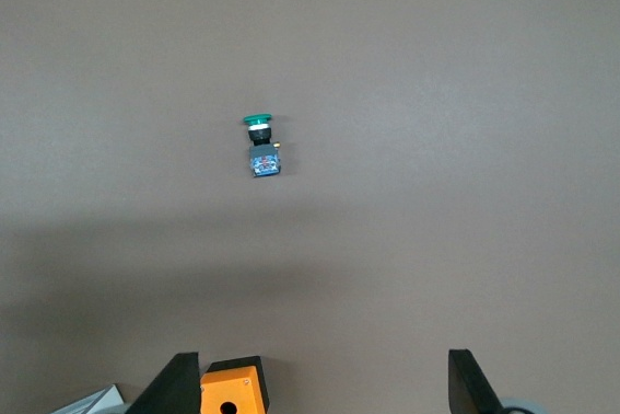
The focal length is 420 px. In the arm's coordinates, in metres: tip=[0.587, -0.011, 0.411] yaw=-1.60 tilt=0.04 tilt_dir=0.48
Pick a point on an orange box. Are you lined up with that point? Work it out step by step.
Orange box: at (234, 391)
Spot straight below the gripper: (347, 222)
Gap right in the picture ≈ -0.146 m
Gap up in the picture ≈ -0.210 m
Picture right, in the arm's axes = (cos(yaw), sin(yaw)) = (cos(-1.60), sin(-1.60)) = (-0.029, -1.000)
Picture up, in the arm's axes = (-sin(yaw), cos(yaw)) = (1.000, -0.029)
Move = gap right × picture right + gap up × picture up = -0.146 × (-0.029, -1.000) + (-0.210) × (1.000, -0.029) = (-0.206, 0.152) m
Goal = tip + move = (0.587, -0.011) + (-0.206, 0.152) = (0.381, 0.141) m
Distance to move = √((-0.206)² + 0.152²) = 0.256 m
Lined up (within 0.02 m)? 0.256 ≥ 0.02, so no
